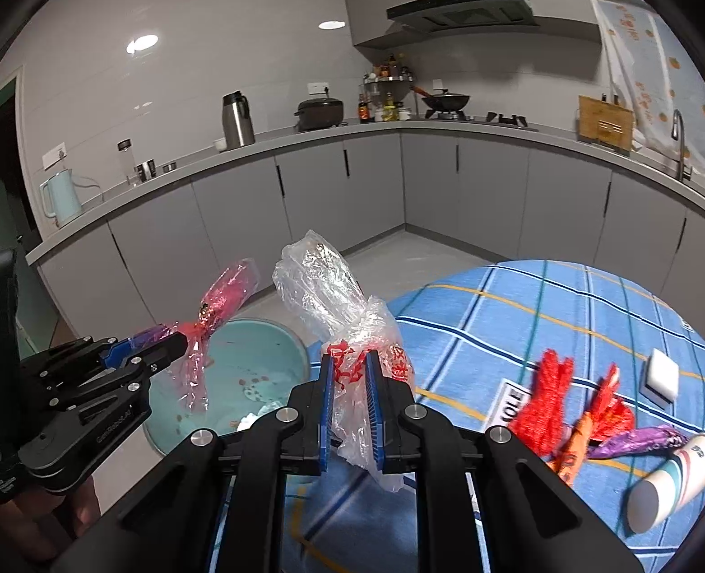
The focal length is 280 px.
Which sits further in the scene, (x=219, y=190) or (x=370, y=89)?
(x=370, y=89)

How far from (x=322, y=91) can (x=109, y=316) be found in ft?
6.337

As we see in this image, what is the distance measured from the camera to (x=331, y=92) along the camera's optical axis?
5.579 feet

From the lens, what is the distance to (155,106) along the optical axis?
1.023 metres

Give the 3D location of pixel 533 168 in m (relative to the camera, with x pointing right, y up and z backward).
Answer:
(0.859, 0.559, -1.026)

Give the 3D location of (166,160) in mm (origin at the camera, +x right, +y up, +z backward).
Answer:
(-1070, 737, -1227)

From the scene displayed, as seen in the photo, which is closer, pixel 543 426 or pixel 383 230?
pixel 543 426

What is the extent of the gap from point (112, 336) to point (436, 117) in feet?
7.202

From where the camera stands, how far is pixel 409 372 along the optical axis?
0.412 ft

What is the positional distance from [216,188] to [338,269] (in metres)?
1.105

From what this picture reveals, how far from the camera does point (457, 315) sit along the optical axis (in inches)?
11.67

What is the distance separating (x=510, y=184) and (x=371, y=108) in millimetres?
1329

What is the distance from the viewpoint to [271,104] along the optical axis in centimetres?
148.4

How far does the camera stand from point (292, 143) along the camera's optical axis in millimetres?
1140

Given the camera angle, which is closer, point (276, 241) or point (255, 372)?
point (255, 372)

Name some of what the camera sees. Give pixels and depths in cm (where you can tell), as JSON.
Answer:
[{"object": "pink bag", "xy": [214, 320], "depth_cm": 20.0}, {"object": "red mesh bag", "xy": [546, 402]}, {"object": "white sponge", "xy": [661, 379]}, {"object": "paper cup", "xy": [665, 487]}, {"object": "basin", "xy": [259, 370], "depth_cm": 40.9}, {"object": "blue checked cloth", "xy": [553, 311], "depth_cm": 28.1}]

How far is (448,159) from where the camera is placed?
1387 mm

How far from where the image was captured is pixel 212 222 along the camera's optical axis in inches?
41.88
